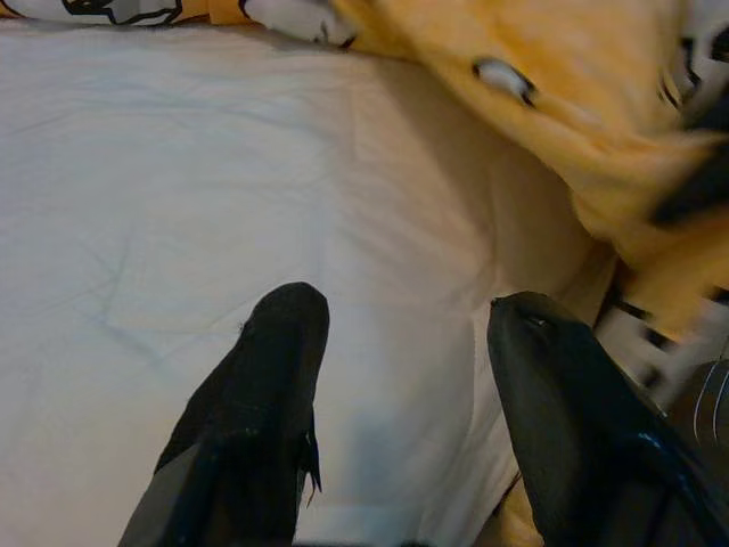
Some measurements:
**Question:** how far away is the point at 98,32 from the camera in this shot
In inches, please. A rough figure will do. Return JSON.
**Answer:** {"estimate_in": 17}

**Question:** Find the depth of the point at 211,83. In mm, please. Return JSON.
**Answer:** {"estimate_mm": 387}

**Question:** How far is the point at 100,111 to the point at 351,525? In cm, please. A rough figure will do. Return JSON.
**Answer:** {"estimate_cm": 36}

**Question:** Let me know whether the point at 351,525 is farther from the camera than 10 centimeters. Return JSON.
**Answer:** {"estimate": true}

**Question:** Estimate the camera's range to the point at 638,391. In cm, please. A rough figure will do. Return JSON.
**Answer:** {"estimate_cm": 7}

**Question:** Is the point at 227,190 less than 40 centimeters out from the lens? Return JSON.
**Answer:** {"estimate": true}

